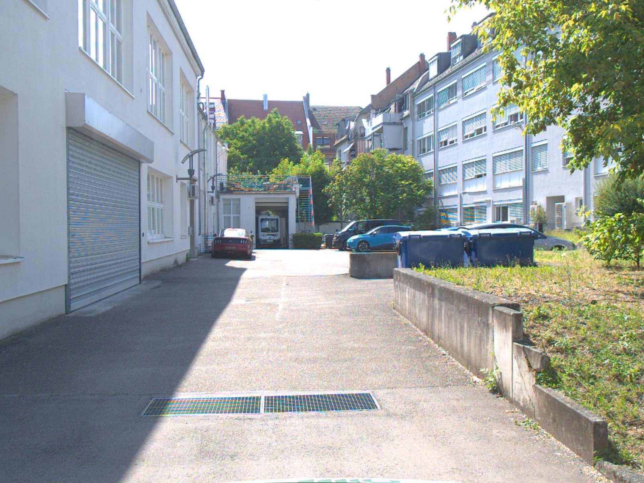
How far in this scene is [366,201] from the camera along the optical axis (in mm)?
57281

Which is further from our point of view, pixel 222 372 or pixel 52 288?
pixel 52 288

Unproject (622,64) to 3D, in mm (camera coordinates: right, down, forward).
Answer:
(3372, -1891, 7314)

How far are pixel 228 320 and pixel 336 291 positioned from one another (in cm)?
489

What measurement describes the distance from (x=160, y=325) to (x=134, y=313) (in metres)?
1.66

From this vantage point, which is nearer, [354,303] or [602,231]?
[602,231]

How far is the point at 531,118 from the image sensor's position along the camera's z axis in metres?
9.75

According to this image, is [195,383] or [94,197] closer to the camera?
[195,383]

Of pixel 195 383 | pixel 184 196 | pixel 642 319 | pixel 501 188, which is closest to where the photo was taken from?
pixel 642 319

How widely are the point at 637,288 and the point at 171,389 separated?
5.22 m

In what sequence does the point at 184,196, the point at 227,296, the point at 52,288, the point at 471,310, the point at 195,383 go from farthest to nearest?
the point at 184,196 → the point at 227,296 → the point at 52,288 → the point at 471,310 → the point at 195,383

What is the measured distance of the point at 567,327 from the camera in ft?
19.2

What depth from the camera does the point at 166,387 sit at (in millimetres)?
6489

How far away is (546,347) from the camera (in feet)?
18.3

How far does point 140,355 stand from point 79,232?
5.01m

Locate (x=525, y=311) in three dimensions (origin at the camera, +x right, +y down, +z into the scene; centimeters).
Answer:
(196, 64, 631)

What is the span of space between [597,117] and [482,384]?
3.74 m

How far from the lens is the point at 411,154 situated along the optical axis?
197 feet

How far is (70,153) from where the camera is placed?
11615mm

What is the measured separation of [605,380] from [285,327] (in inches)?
227

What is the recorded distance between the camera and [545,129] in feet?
27.5

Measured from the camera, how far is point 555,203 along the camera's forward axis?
3696 cm

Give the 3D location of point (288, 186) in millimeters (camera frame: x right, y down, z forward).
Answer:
(-2569, -4014, 50028)
